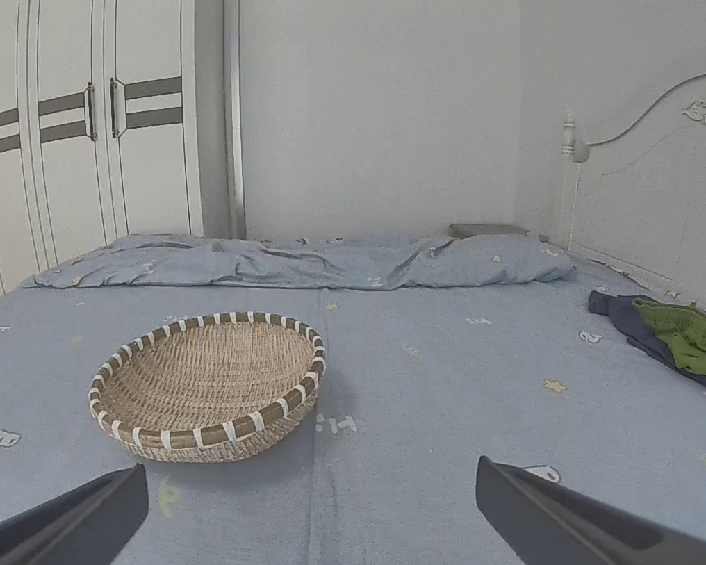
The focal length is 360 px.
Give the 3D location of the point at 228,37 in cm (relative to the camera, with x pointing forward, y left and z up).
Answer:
(154.1, 59.9, 124.2)

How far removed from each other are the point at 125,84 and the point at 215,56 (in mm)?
481

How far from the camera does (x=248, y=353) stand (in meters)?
0.509

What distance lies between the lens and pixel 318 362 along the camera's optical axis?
1.262 ft

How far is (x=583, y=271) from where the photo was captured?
43.72 inches

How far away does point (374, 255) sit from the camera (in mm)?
990

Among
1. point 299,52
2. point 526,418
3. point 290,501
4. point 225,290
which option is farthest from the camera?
point 299,52

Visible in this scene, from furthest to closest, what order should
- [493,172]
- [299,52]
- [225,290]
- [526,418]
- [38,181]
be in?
[493,172]
[299,52]
[38,181]
[225,290]
[526,418]

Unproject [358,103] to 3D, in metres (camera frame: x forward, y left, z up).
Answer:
(1.756, -0.041, 0.924)

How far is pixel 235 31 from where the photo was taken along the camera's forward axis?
5.057 feet

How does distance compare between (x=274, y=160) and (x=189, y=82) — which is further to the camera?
(x=274, y=160)

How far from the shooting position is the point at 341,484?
32.0 centimetres

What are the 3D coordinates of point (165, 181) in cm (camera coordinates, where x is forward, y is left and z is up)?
(127.5, 73.1, 40.4)

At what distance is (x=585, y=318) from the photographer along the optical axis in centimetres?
74.1

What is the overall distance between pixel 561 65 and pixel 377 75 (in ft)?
2.926

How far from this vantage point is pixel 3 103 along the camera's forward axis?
1.040 meters

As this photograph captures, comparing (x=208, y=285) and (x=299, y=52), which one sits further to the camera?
(x=299, y=52)

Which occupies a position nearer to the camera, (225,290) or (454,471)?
(454,471)

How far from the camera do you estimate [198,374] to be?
0.476m

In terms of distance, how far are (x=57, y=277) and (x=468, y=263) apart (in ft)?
3.906

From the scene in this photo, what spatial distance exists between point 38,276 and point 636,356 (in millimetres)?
1527

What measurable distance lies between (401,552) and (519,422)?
0.238 metres

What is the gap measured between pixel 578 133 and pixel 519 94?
67.6 cm
